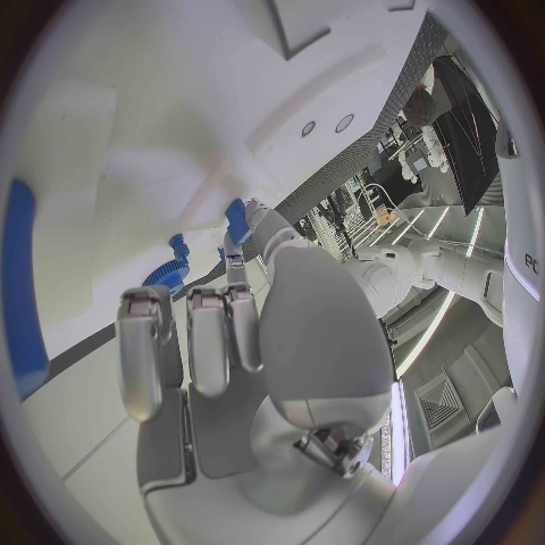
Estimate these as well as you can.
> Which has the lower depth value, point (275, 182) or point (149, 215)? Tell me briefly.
Closer: point (149, 215)
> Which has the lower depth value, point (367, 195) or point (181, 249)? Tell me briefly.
Closer: point (181, 249)
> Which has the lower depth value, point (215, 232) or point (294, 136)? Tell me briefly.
Closer: point (294, 136)
